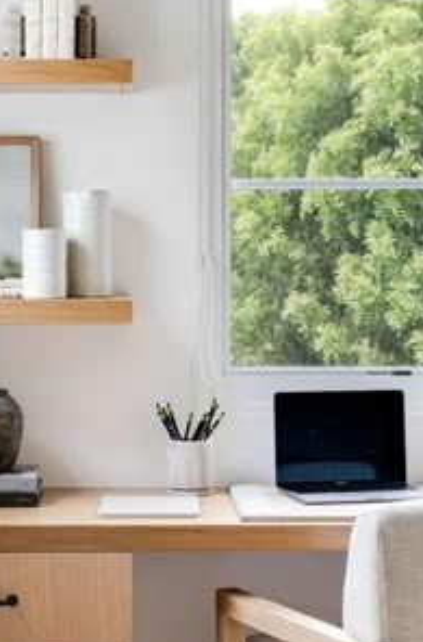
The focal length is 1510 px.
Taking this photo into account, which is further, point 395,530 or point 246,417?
point 246,417

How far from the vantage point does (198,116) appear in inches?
133

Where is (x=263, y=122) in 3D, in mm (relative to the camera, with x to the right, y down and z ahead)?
(119, -454, 3448)

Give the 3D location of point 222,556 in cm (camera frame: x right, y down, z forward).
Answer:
(2, 53, 346)

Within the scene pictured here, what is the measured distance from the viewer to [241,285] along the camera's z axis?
3466 mm

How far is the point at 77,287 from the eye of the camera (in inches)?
128

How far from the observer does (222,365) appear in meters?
3.45

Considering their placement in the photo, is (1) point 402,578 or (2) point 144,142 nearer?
(1) point 402,578

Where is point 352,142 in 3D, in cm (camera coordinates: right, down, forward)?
(32, -41, 346)

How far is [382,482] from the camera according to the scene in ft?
10.9

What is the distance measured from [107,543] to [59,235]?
67 cm

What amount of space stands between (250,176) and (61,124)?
1.46ft

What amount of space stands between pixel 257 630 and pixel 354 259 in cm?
95

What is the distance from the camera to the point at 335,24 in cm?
345

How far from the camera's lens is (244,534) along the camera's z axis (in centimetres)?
300

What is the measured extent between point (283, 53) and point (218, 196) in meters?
0.36

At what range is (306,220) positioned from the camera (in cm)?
346

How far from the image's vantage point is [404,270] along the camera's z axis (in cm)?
348

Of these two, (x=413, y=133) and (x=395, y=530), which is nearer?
(x=395, y=530)

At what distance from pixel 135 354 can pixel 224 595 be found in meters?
0.65

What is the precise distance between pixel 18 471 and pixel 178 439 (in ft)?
1.16
